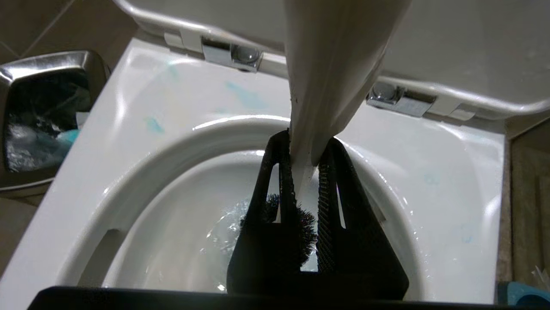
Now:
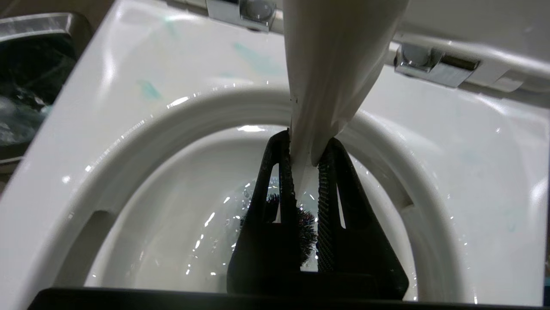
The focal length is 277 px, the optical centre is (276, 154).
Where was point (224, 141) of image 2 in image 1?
[220, 165]
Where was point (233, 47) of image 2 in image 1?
[226, 86]
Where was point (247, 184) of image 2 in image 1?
[241, 201]
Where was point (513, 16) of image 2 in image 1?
[455, 63]
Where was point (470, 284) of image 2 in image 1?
[430, 291]
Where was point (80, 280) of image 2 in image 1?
hidden
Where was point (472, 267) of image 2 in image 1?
[432, 275]
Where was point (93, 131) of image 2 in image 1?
[108, 162]
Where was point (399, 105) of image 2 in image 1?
[370, 134]
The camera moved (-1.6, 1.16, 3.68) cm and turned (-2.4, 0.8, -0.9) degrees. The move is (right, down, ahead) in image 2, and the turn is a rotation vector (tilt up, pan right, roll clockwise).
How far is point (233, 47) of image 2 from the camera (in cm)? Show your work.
Same point in image 1: (226, 86)
Lens distortion: small
With the camera's turn undone = (226, 86) rotated by (2.4, -0.8, 0.9) degrees = (223, 73)
Shift in y = 73 - 47 = 26 px
Pixels from centre = 73 - 154 = -81 px
Depth = (focal length · move down - pixels from centre · move ahead) / shift = (277 · 1.16 - (-81) · 3.68) / 26 = (321.32 - (-298.08)) / 26 = 619.4 / 26 = 23.8 cm
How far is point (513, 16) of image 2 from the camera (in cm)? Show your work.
Same point in image 1: (455, 63)
Lens distortion: small
With the camera's turn undone = (455, 63) rotated by (2.4, -0.8, 0.9) degrees = (454, 54)
Shift in x = 454 - 513 = -59 px
Pixels from centre = 454 - 276 = 178 px
Depth = (focal length · move right - pixels from centre · move ahead) / shift = (277 · (-1.6) - 178 · 3.68) / (-59) = (-443.2 - 655.04) / (-59) = -1098.24 / (-59) = 18.6 cm
